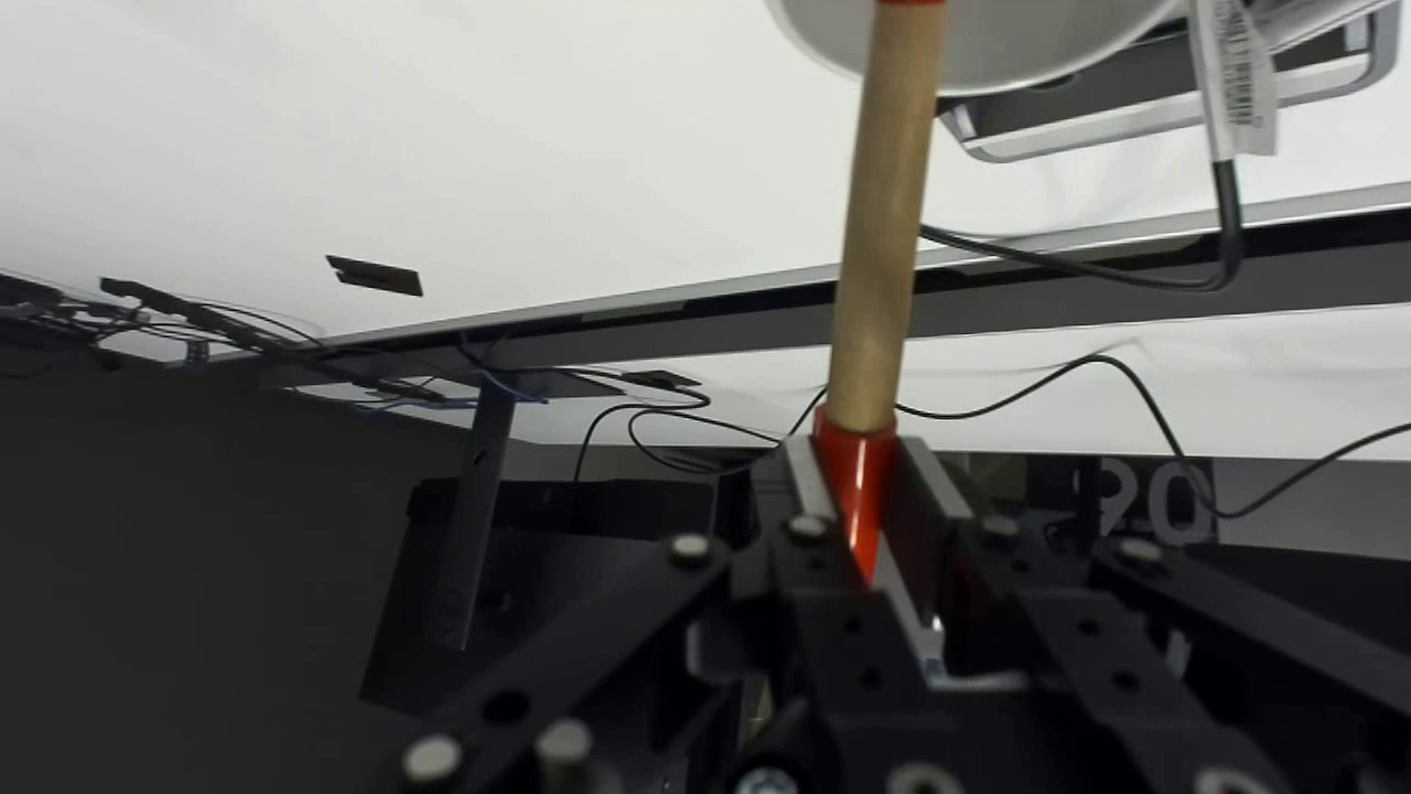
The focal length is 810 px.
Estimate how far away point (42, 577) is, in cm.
127.7
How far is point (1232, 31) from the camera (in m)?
0.246
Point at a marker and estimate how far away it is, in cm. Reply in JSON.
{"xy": [882, 232], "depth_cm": 15.0}
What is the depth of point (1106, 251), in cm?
50.1
